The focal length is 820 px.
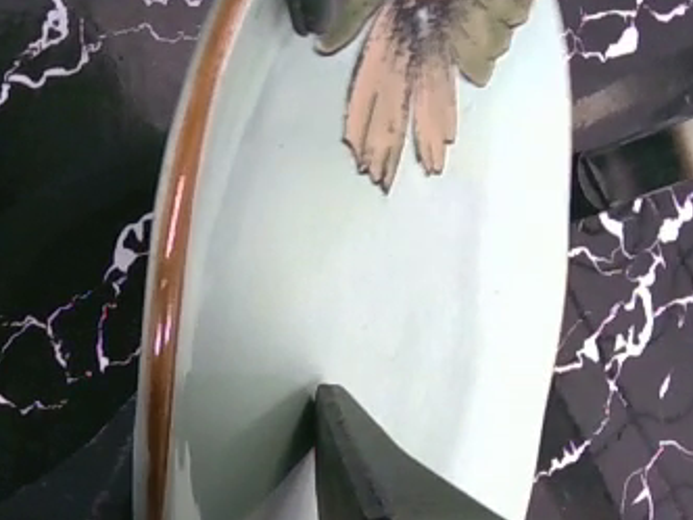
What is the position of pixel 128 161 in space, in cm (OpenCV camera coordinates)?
(-5.4, -2.4, 19.9)

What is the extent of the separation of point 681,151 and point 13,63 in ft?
0.653

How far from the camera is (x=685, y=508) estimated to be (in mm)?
295

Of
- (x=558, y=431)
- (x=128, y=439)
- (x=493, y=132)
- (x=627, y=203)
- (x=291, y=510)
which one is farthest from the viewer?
(x=627, y=203)

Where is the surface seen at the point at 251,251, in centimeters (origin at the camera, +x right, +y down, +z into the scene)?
(-1.4, -0.1, 12.1)

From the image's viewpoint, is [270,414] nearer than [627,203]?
Yes

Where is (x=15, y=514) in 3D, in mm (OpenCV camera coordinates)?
(-35, 27, 83)

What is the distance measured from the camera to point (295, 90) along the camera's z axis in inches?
5.14

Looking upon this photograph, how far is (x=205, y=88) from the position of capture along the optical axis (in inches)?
3.65

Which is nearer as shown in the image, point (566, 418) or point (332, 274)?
point (332, 274)

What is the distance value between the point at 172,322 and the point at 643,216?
0.266 meters

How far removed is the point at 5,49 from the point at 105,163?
3.5 centimetres

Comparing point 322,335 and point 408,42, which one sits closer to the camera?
point 322,335

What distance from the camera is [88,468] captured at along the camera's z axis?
0.098 metres

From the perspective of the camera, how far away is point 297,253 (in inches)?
5.31

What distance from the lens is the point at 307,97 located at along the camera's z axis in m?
0.135

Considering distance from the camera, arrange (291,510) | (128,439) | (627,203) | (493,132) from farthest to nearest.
(627,203) > (493,132) > (291,510) > (128,439)

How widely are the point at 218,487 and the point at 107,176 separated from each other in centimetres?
10.6

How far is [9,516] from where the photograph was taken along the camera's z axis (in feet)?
0.268

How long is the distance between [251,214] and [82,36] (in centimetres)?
10.6

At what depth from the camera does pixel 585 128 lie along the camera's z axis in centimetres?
30.7

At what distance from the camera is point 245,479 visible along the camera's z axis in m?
0.118

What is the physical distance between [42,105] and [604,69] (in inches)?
8.58
